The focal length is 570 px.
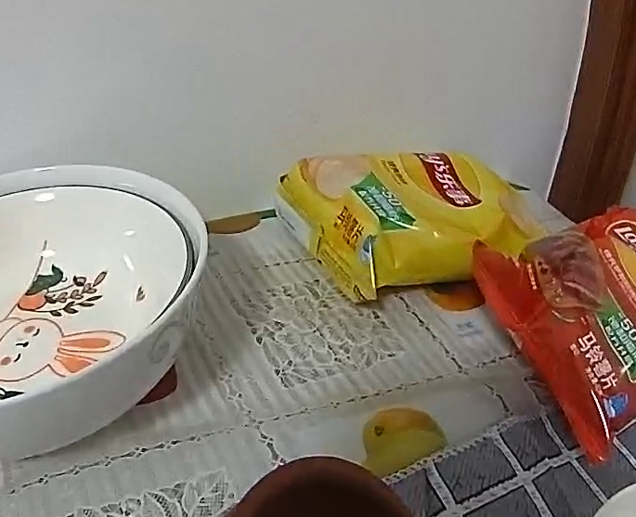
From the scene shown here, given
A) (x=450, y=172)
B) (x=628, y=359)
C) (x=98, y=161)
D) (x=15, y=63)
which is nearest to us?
(x=628, y=359)

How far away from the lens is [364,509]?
5.09 inches

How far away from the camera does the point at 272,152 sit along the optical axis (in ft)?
1.342

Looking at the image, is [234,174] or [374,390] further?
[234,174]

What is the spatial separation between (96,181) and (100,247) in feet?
0.131

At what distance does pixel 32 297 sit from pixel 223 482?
0.163 metres

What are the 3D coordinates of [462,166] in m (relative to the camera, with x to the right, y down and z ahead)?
(0.104, -0.069, 0.398)

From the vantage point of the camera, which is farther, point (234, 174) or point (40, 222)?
point (234, 174)

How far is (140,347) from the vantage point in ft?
0.647

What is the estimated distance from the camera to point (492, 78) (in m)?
0.477

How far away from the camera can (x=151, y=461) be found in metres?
0.222

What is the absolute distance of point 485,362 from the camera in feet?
1.025

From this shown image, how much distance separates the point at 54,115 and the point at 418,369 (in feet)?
0.846

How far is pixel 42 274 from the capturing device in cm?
30.9

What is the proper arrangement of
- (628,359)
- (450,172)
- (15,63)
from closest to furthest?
(628,359) → (15,63) → (450,172)

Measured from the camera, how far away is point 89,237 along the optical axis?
1.025ft

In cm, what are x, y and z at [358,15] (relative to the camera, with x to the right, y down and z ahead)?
(3.6, -17.8, 39.0)

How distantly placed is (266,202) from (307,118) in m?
0.071

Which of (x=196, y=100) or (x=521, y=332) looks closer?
(x=521, y=332)

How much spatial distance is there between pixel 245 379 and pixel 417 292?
0.132 metres

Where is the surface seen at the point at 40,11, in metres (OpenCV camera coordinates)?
(-0.147, -0.154, 0.285)

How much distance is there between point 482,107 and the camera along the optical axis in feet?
1.604

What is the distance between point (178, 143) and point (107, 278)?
0.113 metres
